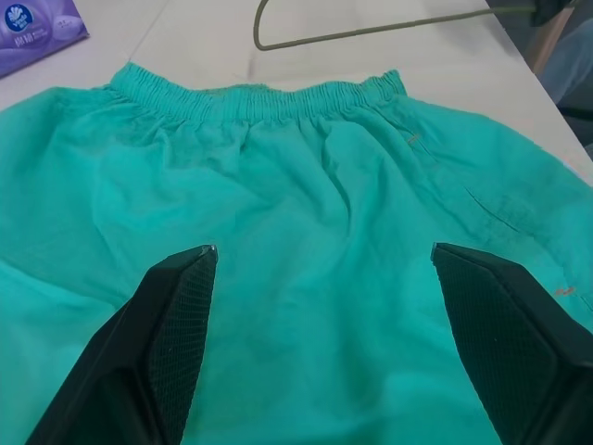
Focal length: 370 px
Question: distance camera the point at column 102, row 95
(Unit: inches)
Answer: Approximately 11.5 in

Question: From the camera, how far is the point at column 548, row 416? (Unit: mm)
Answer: Approximately 62 mm

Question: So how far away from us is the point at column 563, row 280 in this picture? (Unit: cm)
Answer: Approximately 18.2 cm

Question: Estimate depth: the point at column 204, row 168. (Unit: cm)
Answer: Approximately 24.0 cm

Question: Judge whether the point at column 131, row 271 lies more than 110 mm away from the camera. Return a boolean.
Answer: True

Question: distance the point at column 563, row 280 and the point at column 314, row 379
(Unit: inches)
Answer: Approximately 5.3 in

